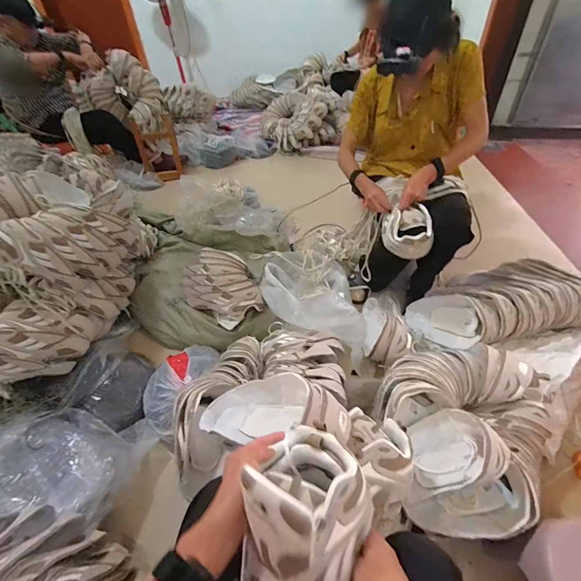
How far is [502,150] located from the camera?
2.209 meters

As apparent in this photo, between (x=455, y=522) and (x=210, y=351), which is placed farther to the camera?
(x=210, y=351)

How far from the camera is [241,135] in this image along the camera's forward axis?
2512 millimetres

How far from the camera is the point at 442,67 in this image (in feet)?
3.219

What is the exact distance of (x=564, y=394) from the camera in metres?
0.916

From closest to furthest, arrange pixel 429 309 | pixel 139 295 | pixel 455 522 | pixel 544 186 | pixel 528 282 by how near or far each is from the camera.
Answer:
pixel 455 522 → pixel 528 282 → pixel 429 309 → pixel 139 295 → pixel 544 186

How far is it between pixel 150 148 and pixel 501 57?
7.831 ft

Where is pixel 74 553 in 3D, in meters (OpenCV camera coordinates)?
(-0.397, 0.484, 0.608)

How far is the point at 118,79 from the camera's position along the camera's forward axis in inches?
80.09

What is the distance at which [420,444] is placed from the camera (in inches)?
26.94

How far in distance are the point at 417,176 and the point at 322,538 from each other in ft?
3.109

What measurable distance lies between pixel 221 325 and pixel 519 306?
0.905m

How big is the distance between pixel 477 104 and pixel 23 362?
1.497m

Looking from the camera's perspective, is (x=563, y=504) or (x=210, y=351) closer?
(x=563, y=504)

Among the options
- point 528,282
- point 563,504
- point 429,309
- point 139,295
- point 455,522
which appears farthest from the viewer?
point 139,295

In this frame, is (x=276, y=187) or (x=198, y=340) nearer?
(x=198, y=340)

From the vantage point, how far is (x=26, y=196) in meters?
1.092

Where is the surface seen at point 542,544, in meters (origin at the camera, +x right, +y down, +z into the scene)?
(0.438, 0.441, 0.575)

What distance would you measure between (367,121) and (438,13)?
34.2cm

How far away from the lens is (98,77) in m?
2.126

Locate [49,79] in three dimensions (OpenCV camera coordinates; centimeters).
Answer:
(-153.3, -134.0, 210.3)

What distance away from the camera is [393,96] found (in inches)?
42.32

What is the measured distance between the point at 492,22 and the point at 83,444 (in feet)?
9.717
